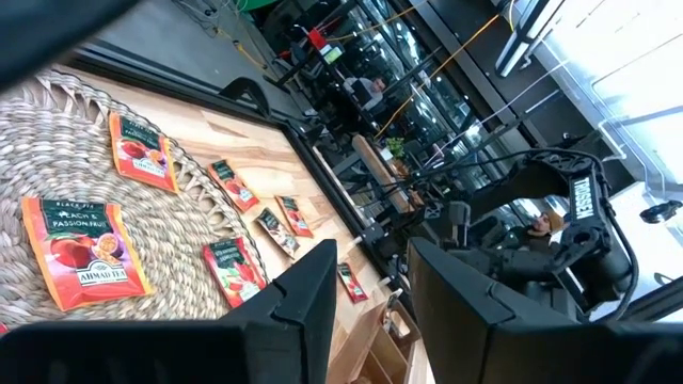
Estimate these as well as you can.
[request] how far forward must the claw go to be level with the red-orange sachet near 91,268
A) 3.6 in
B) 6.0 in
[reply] A
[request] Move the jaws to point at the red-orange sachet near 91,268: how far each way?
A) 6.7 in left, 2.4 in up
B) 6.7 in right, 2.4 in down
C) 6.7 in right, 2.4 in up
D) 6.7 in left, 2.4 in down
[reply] D
